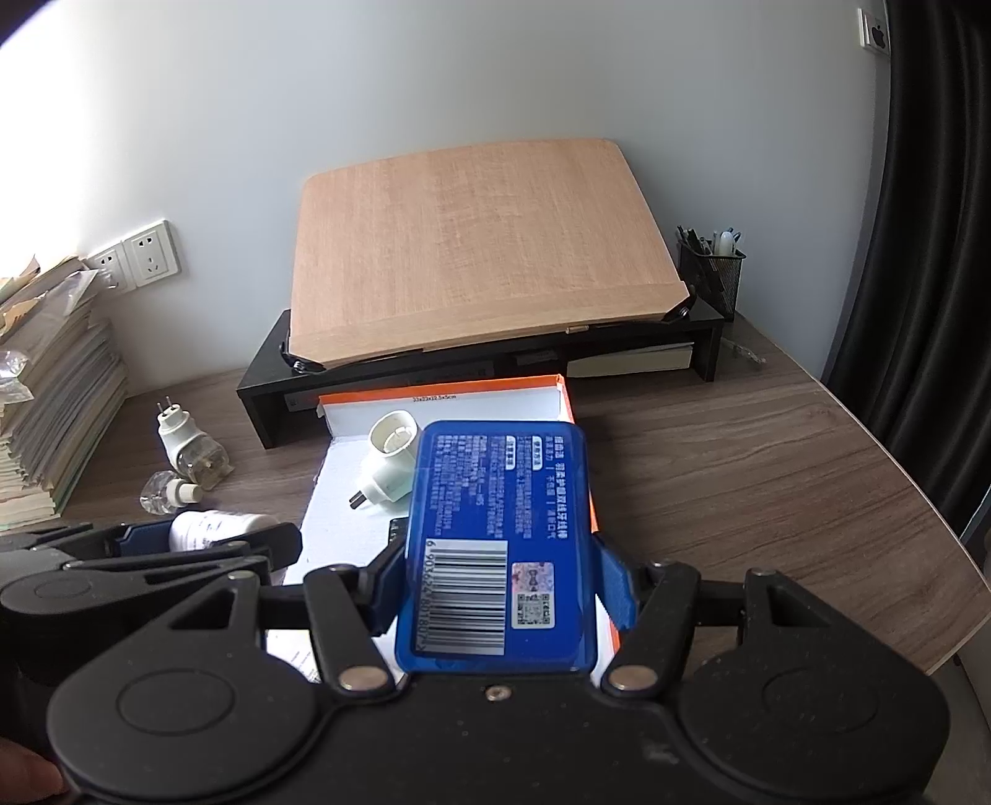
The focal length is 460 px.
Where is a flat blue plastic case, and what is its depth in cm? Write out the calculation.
Location: (498, 539)
Edges: (407, 546), (597, 548)
Span in pixels = √((597 - 407)² + (548 - 546)²) = 190 px
Actual span ≈ 5.3 cm
Distance = focal length × actual span / span in pixels = 460 × 5.3 / 190 = 12.8 cm
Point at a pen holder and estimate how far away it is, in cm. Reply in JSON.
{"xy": [713, 273], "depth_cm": 53.9}
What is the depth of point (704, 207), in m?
0.558
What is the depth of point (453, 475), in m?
0.138
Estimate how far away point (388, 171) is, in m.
0.473
